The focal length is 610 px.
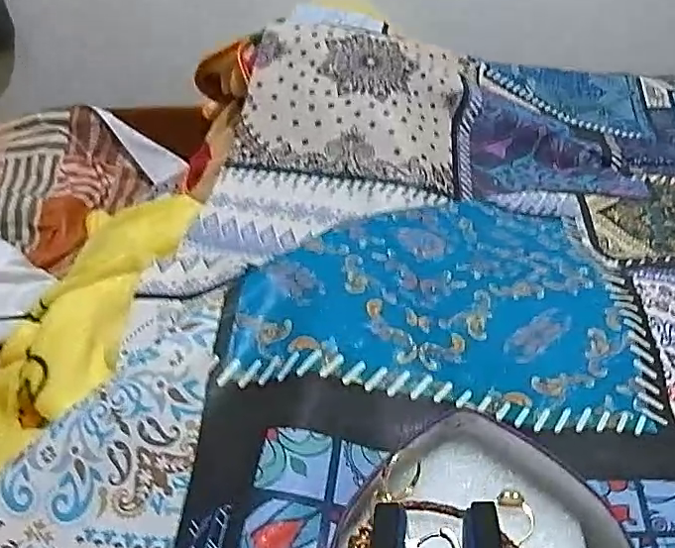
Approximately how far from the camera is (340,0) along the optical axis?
1.36 meters

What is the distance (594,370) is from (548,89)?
0.57 m

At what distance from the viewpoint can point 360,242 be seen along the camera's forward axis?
0.34 metres

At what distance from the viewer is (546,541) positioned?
0.18 meters

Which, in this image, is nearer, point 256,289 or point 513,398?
point 513,398

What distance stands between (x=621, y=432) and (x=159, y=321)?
27.7 cm

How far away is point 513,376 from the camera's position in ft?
0.93

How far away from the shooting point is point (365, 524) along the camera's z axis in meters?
0.19

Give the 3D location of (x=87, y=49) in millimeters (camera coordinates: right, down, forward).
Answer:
(-657, -594, 1413)

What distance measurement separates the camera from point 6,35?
1337 millimetres

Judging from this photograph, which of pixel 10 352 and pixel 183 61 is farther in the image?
pixel 183 61

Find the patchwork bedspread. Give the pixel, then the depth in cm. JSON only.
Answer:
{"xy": [438, 317], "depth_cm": 30.7}

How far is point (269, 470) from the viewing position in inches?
8.73

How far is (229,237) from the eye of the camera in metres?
0.51

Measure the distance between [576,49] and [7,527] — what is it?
154.1cm

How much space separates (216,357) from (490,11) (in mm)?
1346

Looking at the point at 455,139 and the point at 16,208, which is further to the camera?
the point at 16,208

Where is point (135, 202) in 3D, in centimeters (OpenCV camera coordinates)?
(-30.1, -11.2, 86.9)
